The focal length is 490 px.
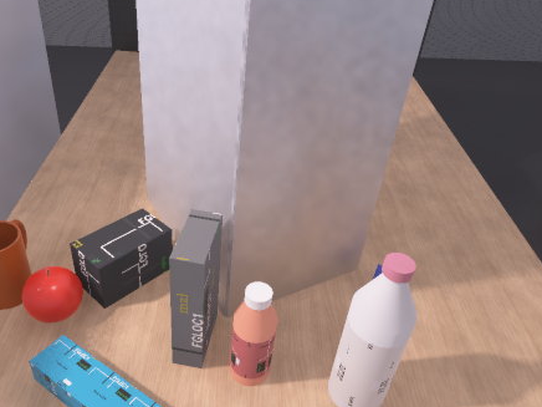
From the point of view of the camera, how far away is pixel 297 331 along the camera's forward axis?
67.0cm

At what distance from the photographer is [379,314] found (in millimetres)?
490

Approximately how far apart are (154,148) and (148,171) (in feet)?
0.24

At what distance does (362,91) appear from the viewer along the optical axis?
0.57m

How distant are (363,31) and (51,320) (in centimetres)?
50.6

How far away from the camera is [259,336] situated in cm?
54.0

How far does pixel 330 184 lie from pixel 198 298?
223 millimetres

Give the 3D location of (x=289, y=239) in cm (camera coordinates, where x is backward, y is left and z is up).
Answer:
(-65.0, -2.4, -4.8)

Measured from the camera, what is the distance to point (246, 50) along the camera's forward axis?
1.506 feet

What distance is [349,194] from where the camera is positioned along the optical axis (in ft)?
2.18

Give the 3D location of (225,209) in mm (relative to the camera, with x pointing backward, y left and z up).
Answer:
(-583, 54, -7)

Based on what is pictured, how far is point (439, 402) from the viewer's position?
1.984ft

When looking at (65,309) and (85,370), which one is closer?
(85,370)

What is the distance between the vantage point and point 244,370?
57.7 cm

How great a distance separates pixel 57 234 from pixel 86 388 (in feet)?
1.06
